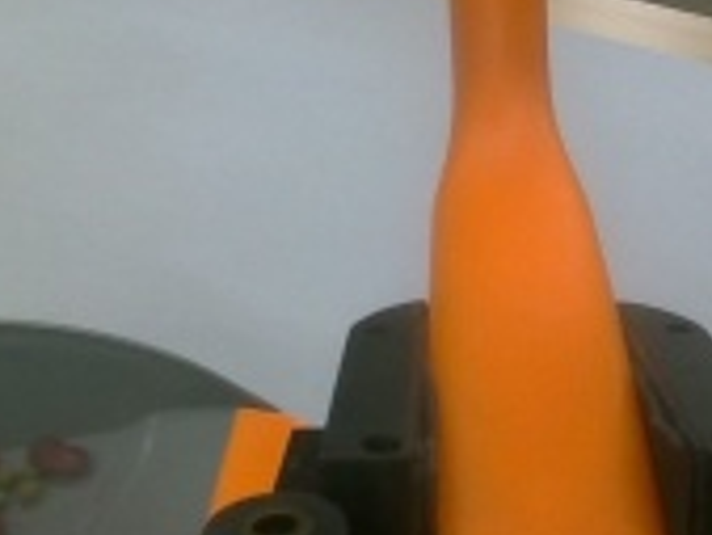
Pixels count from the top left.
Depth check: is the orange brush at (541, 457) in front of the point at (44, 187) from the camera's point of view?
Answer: Yes.
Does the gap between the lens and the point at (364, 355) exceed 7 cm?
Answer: Yes.
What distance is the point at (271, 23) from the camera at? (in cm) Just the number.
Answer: 41
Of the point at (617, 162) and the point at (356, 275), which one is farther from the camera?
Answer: point at (617, 162)
